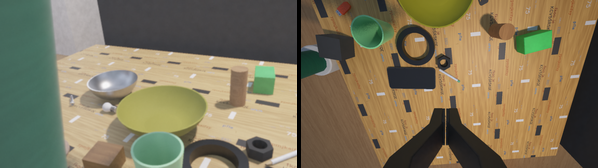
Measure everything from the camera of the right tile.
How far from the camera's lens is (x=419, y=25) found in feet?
1.245

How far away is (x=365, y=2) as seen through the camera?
0.356 metres

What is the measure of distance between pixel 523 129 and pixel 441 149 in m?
0.339

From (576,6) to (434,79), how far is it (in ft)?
1.459

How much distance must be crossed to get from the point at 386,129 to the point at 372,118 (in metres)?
0.065

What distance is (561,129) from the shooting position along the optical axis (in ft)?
1.759

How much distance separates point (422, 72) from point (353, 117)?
122.9cm

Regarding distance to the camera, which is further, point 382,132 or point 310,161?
point 310,161

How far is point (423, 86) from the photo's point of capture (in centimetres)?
44.4

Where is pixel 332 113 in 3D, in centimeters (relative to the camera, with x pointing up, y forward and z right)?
(-27.8, 125.6, -108.7)

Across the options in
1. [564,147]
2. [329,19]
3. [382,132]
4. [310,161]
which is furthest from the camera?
[310,161]

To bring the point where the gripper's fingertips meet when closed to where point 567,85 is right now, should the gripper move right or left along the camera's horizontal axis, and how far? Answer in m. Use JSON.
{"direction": "right", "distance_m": 0.406}

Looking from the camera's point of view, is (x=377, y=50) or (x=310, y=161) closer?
(x=377, y=50)

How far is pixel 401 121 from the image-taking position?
0.508 meters

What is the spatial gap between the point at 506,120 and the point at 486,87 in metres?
0.167

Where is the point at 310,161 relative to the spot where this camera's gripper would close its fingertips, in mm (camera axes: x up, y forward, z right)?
(-831, 1381, -1541)

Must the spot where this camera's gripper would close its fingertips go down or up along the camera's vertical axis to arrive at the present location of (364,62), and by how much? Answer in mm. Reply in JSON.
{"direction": "up", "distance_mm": 98}

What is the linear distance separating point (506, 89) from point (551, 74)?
0.147 metres

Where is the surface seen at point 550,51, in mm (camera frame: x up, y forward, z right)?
(98, 414, 309)

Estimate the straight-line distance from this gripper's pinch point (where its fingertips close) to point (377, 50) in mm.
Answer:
381

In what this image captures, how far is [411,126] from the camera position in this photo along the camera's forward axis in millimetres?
518

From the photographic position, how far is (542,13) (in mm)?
373

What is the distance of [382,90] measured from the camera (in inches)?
17.98

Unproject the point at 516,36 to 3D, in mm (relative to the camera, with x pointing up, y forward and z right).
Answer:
(140, 395, 195)

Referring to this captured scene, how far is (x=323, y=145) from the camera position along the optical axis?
1.404 m

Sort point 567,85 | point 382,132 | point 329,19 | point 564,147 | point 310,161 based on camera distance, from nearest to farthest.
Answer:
point 329,19, point 567,85, point 382,132, point 564,147, point 310,161
